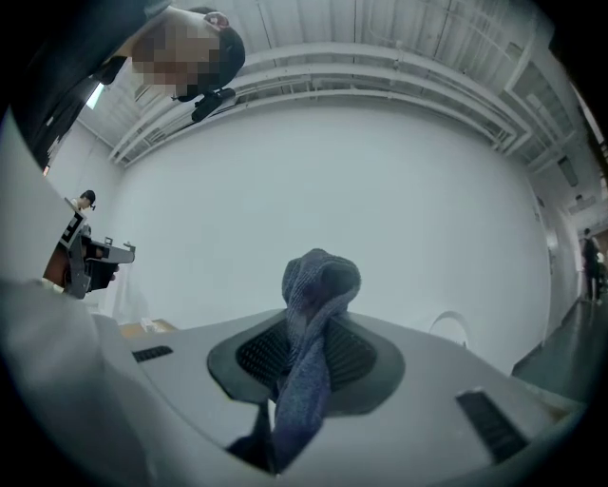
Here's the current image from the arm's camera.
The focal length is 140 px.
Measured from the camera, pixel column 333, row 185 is 28.3 inches away.
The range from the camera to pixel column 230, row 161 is 34.8 inches.
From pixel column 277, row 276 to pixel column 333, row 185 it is 21.2 inches.
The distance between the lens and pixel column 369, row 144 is 30.5 inches.
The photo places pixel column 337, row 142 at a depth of 31.6 inches.
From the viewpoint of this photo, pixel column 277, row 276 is 25.0 inches away.
